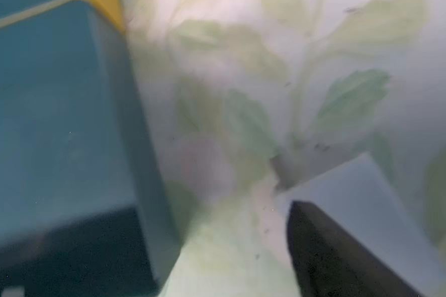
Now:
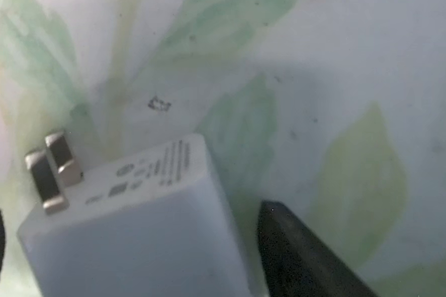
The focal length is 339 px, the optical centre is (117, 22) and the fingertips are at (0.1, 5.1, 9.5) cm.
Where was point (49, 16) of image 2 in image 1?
[253, 102]
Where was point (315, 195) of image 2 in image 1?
[426, 199]
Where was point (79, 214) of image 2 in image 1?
[308, 192]
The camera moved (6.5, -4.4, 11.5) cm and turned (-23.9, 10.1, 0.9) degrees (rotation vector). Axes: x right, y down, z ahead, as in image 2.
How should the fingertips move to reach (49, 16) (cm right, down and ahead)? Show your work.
In image 1: (253, 102)
Lens distortion: small
With the camera's turn undone = (253, 102) rotated by (23.9, -10.1, -0.9) degrees = (186, -44)
Parallax in x = 186 - 49 = 137 px
Pixels from centre = 186 - 117 = 69 px
Depth = (focal length * move right - pixels from centre * move ahead) / parallax = (339 * 6.5 - 69 * 11.5) / 137 = (2203.5 - 793.5) / 137 = 1410 / 137 = 10.3 cm
Right of the camera = (x - centre x) * depth / focal length = (49 - 117) * 10.3 / 339 = -2.1 cm
Down from the camera = (y - centre y) * depth / focal length = (16 - 22) * 10.3 / 339 = -0.2 cm
Offset = (right, down, depth) - fingertips = (-2.1, -0.2, 10.3) - (0.1, 5.1, 9.5) = (-2.2, -5.3, 0.8) cm
If I closed now, would that point be between the fingertips? no
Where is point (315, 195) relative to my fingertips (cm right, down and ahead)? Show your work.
In image 1: (426, 199)
Lens distortion: small
With the camera's turn undone = (426, 199) rotated by (23.9, -10.1, -0.9) degrees = (308, 30)
Parallax in y = 30 - 195 = -165 px
Pixels from centre = 30 - 22 = 8 px
Depth = (focal length * move down - pixels from centre * move ahead) / parallax = (339 * (-4.4) - 8 * 11.5) / (-165) = (-1491.6 - 92) / (-165) = -1583.6 / (-165) = 9.6 cm
Right of the camera ~ 5.6 cm
Down from the camera ~ 4.6 cm
Offset = (right, down, depth) - fingertips = (5.6, 4.6, 9.6) - (0.1, 5.1, 9.5) = (5.5, -0.5, 0.1) cm
If I closed now, would that point be between the fingertips? no
